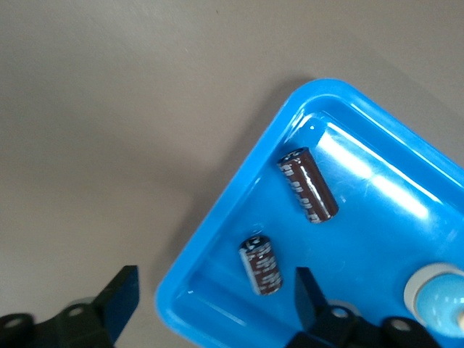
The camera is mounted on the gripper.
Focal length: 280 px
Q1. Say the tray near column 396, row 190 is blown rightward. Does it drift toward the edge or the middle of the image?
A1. the edge

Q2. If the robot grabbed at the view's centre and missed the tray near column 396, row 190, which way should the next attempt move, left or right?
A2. right

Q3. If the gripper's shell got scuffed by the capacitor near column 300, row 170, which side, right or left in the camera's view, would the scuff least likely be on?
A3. left

